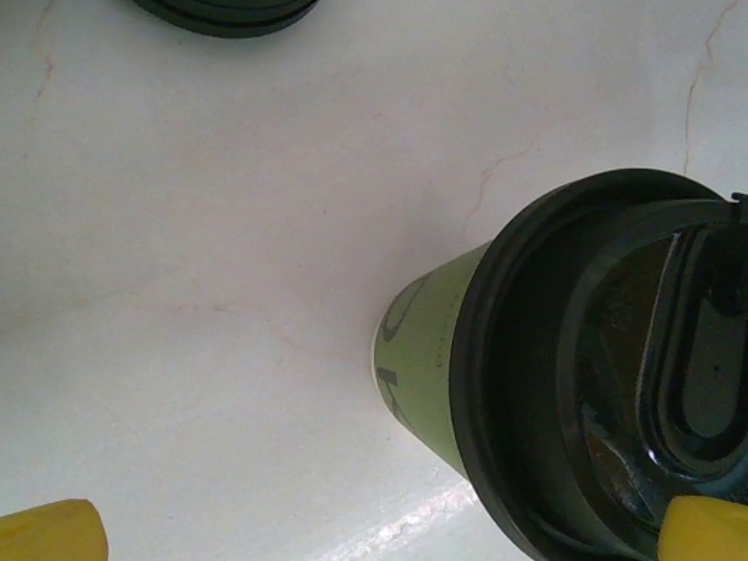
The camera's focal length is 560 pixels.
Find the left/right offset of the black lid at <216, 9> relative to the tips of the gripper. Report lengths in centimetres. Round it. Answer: left: 5
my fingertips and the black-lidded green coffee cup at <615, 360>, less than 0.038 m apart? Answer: no
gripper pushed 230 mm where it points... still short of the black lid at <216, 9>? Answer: no
